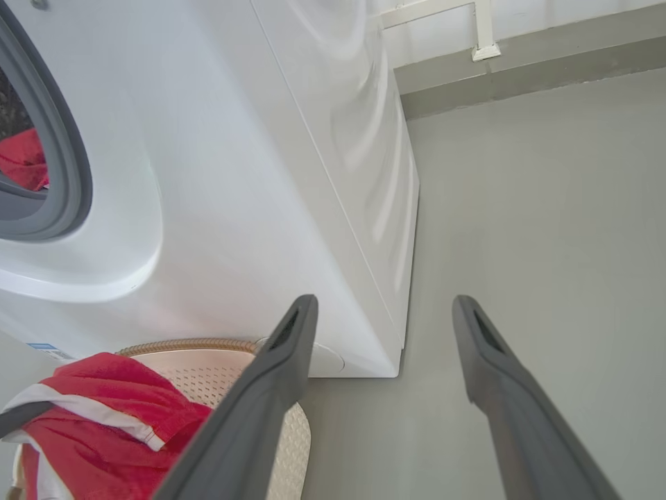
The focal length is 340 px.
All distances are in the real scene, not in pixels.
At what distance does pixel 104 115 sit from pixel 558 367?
1.595 ft

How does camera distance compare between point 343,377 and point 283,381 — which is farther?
point 343,377

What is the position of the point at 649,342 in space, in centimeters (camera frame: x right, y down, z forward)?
(36.4, 10.5, 34.0)

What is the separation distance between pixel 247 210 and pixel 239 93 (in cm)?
8.1

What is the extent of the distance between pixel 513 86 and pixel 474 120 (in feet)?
0.45

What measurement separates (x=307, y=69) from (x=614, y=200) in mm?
533

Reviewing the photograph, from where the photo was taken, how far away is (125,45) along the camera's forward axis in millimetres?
192

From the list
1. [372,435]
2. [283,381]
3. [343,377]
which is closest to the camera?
[283,381]

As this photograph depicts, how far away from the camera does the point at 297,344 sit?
88 millimetres

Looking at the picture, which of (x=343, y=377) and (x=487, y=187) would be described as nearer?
(x=343, y=377)

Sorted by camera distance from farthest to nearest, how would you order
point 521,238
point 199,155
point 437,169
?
point 437,169 > point 521,238 > point 199,155

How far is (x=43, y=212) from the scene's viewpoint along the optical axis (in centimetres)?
33.9

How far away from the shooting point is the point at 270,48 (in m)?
0.22

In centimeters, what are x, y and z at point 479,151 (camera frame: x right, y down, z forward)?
(32.7, -22.0, 74.9)

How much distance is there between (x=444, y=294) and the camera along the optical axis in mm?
501

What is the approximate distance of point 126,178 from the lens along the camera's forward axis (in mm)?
284

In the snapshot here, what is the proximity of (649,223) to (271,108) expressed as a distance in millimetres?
557

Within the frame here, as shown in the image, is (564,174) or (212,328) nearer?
(212,328)

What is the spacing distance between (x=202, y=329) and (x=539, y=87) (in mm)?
955

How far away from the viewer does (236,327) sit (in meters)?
0.39

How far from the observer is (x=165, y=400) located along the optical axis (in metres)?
0.32

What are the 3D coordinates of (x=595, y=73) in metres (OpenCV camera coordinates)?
(0.641, -0.436, 0.785)

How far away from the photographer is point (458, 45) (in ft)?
3.36
